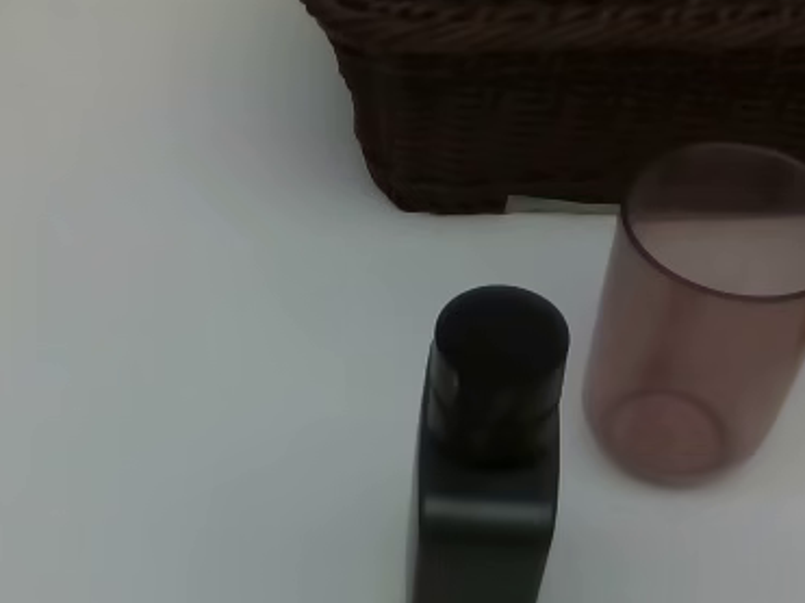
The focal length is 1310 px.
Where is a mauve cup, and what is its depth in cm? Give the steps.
Location: (738, 241)
Edge pixels: (621, 467), (778, 152)
Apparent size = √((778 − 621)² + (467 − 152)²) = 352 px
True size ≈ 10.7 cm
Depth = focal length × true size / apparent size = 1310 × 10.7 / 352 = 39.8 cm
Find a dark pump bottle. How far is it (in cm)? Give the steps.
Location: (487, 430)
Edge pixels: (415, 491), (556, 502)
Apparent size = √((556 − 415)² + (502 − 491)²) = 141 px
True size ≈ 3.4 cm
Depth = focal length × true size / apparent size = 1310 × 3.4 / 141 = 31.6 cm
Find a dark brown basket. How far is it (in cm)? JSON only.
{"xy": [502, 83], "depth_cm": 44.5}
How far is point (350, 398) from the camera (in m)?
0.456
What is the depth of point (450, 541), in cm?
31.7
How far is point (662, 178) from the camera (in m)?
0.389
